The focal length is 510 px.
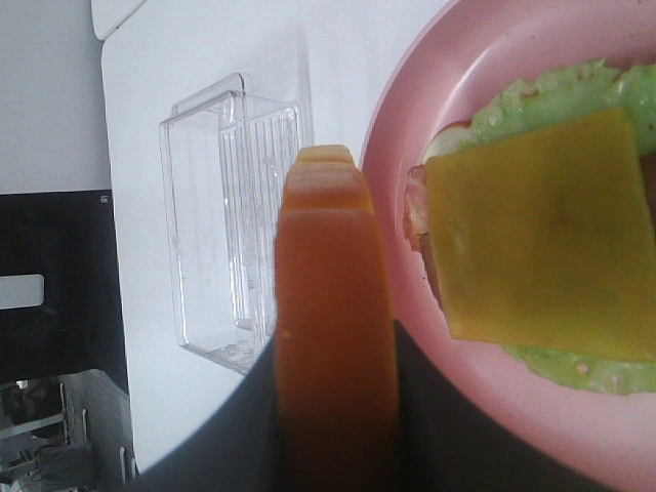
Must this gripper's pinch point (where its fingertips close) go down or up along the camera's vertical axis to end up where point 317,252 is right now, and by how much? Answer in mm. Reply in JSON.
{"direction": "up", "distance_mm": 27}

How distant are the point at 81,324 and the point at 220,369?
746mm

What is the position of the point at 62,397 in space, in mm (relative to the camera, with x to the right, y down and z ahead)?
(-1902, 1218, 3703)

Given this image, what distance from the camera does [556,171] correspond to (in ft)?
0.58

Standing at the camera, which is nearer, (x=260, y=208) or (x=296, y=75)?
(x=296, y=75)

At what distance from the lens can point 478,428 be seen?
0.07 m

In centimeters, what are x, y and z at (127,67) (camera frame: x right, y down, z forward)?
(-23.3, -18.6, 60.2)

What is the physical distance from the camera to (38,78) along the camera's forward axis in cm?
66.4

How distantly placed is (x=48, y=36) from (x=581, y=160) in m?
0.70

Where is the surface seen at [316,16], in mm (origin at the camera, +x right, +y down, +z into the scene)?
(-8, -134, 330)

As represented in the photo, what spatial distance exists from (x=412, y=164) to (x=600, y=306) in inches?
4.49

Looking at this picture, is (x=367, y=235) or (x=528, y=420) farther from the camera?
(x=528, y=420)

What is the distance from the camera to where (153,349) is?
610 millimetres

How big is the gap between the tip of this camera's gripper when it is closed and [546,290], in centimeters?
10.0

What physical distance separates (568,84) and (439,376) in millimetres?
134

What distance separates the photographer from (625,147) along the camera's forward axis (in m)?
0.16

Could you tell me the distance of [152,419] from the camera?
0.63m

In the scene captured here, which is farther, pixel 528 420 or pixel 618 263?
pixel 528 420

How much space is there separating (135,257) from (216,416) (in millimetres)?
595

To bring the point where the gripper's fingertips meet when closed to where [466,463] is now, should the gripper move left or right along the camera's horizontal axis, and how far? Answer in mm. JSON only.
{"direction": "right", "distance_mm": 17}

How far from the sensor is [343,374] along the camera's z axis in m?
0.08

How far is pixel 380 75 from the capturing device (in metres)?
0.29

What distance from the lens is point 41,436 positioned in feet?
11.79

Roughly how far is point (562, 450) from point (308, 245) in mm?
180

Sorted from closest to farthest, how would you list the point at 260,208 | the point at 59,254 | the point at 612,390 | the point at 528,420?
the point at 612,390 → the point at 528,420 → the point at 260,208 → the point at 59,254

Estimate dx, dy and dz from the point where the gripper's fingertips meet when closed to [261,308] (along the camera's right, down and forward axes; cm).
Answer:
(-5.3, 3.3, 28.7)

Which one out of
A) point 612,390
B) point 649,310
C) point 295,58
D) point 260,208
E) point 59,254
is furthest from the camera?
point 59,254
